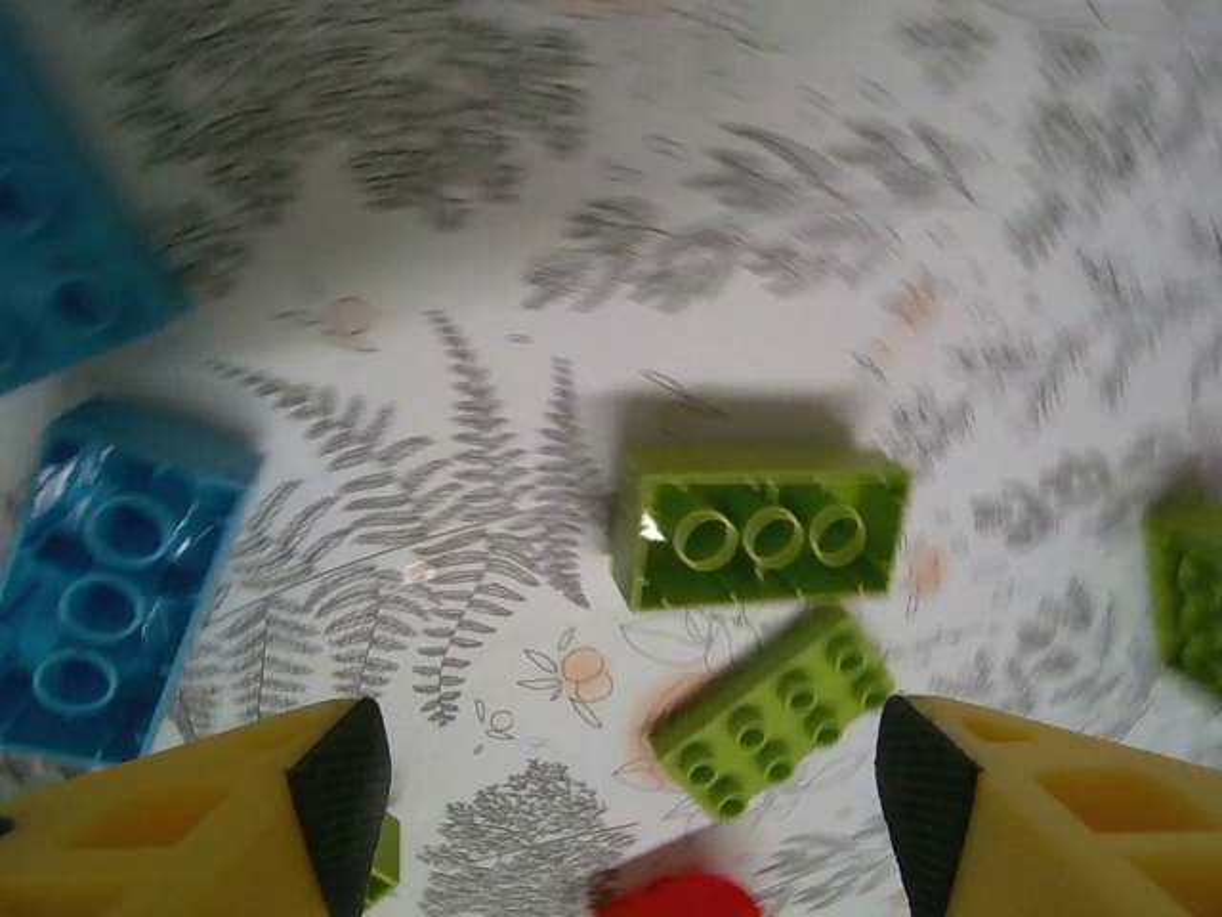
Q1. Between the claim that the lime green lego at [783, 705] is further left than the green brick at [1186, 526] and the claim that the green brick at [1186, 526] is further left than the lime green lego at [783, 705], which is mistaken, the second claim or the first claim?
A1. the second claim

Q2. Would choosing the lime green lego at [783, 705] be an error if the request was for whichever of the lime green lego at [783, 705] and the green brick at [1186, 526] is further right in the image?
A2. yes

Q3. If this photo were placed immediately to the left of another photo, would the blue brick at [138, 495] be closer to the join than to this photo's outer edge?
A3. no

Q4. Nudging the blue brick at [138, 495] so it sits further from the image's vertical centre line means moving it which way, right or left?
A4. left

